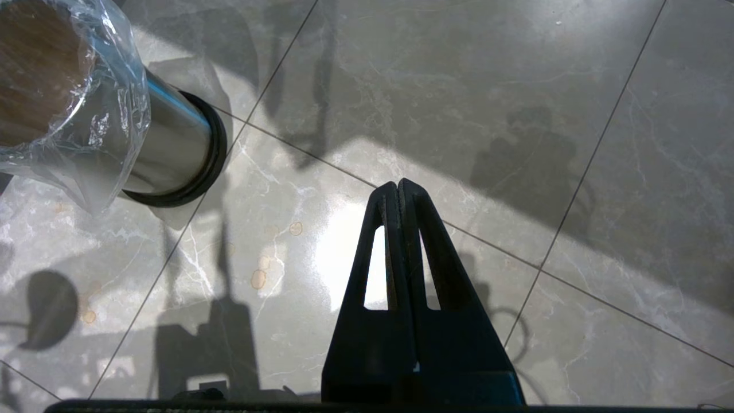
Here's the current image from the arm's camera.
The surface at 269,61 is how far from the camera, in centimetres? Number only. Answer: 71.1
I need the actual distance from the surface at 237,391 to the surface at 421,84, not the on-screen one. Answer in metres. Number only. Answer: 0.633
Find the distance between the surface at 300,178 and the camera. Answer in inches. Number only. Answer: 26.6
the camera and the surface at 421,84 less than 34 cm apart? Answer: No
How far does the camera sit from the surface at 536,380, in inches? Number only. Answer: 23.4
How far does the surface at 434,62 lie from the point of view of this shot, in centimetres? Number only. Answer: 68.7
